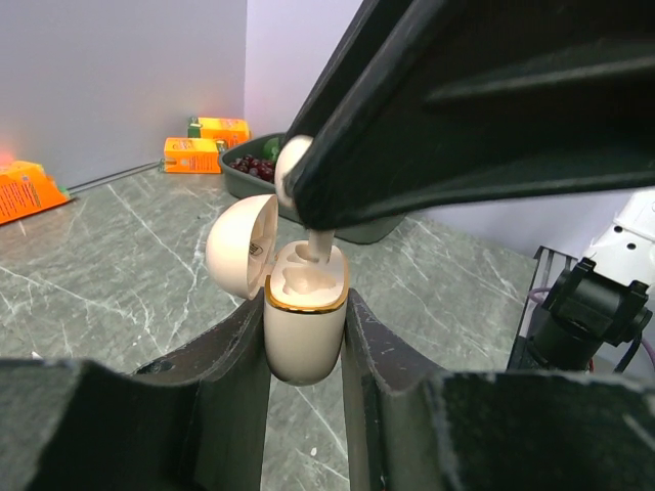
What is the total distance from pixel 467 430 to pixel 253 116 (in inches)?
39.31

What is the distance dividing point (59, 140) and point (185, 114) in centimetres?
25.4

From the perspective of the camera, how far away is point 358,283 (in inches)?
22.66

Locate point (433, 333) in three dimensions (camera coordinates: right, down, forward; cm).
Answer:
(13.7, 11.0, 51.2)

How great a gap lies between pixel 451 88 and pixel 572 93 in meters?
0.02

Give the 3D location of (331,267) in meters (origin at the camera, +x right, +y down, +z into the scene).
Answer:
(0.001, 0.006, 0.116)

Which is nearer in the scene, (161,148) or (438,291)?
(438,291)

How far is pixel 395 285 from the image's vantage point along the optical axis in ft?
1.92

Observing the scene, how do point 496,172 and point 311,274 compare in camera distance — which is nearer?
point 496,172

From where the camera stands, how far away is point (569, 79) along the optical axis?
7.1 centimetres

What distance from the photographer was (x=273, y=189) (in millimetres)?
655

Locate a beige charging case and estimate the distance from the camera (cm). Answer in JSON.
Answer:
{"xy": [302, 338], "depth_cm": 10.0}

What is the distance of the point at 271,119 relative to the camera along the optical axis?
0.93 m

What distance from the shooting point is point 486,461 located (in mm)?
30

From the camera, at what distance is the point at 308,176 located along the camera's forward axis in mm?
82

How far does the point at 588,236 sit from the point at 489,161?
73.7cm

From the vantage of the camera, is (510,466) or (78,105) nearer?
(510,466)

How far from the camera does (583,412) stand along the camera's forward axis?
3.2 centimetres
